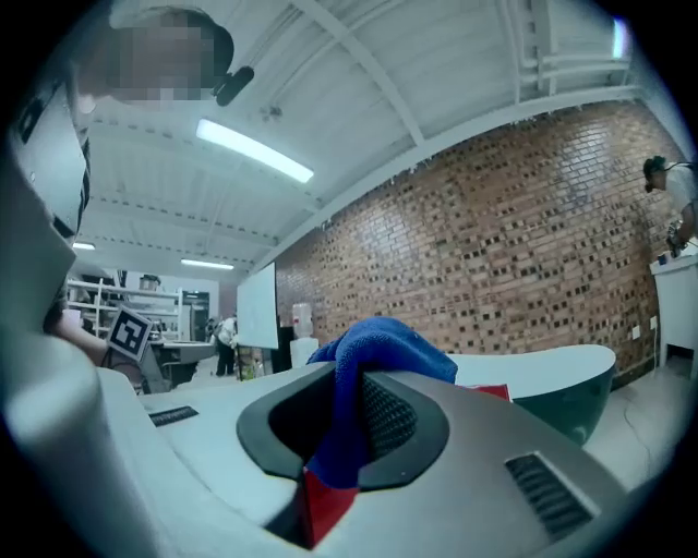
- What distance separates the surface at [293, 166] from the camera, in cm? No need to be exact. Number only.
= 151
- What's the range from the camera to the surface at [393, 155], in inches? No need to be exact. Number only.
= 76
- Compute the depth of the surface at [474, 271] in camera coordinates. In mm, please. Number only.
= 1158
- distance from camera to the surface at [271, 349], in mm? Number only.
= 1596
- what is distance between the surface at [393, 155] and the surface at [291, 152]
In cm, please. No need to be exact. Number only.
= 136
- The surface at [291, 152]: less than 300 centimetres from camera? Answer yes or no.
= yes
